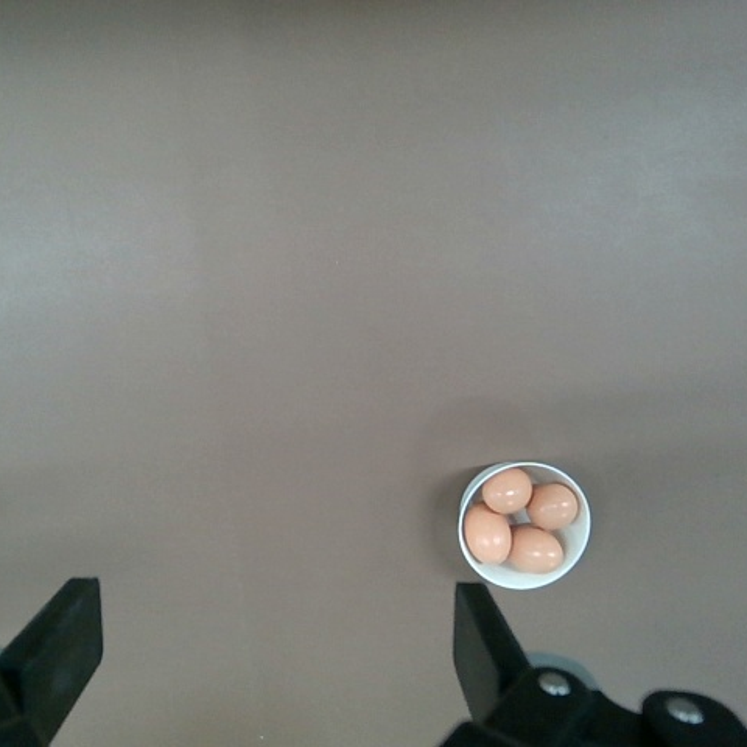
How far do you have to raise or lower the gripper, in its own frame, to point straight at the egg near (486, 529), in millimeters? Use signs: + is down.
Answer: 121
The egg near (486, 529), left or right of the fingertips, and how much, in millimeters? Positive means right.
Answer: 161
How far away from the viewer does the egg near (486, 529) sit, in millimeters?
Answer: 540
